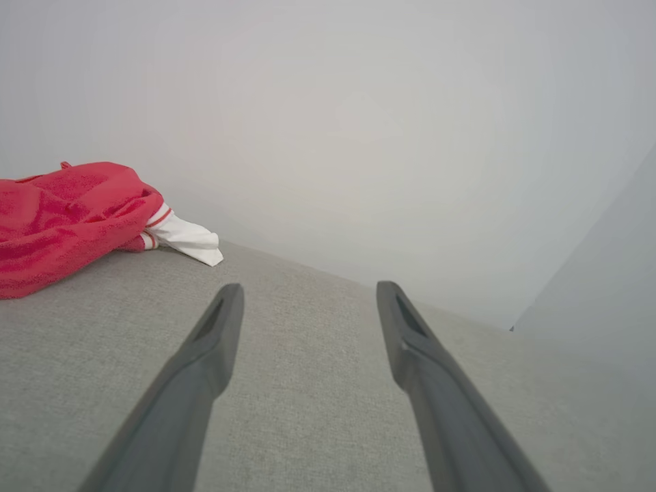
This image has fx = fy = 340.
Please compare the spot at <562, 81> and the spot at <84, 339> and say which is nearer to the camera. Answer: the spot at <84, 339>
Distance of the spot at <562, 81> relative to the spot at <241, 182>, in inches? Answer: 22.2 inches
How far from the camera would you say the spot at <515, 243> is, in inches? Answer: 27.4 inches
